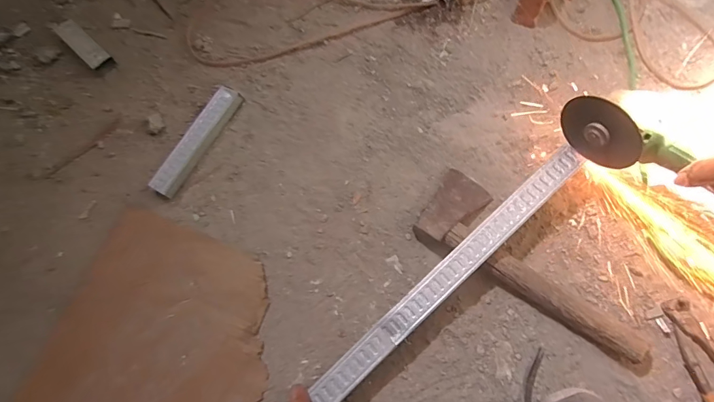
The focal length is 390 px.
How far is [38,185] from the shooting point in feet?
1.872

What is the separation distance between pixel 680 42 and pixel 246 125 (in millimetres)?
689

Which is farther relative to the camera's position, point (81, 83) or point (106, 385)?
point (81, 83)

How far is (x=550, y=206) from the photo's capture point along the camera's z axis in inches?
21.50

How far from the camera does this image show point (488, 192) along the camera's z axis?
55.4 cm

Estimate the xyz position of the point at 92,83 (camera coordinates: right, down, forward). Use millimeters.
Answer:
(-421, -187, 621)

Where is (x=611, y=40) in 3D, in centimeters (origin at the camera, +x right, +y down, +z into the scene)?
(39.7, -24.9, 61.4)

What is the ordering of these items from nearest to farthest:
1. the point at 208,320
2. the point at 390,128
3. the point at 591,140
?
the point at 591,140 → the point at 208,320 → the point at 390,128

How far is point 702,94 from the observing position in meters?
0.592

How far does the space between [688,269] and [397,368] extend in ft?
1.258

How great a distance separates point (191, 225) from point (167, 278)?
78 millimetres

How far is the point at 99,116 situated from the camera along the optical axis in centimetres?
60.4

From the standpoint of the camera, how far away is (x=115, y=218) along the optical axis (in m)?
0.555

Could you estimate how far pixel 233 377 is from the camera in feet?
1.617

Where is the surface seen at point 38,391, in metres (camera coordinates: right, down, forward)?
(-0.424, 0.252, 0.518)

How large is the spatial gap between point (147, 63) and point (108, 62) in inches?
2.36

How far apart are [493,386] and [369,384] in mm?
152

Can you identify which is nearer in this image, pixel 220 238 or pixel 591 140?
pixel 591 140

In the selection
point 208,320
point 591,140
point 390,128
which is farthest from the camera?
point 390,128

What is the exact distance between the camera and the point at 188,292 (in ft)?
1.727

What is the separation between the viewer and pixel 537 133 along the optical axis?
580 mm

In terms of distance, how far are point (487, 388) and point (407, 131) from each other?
36.0 centimetres
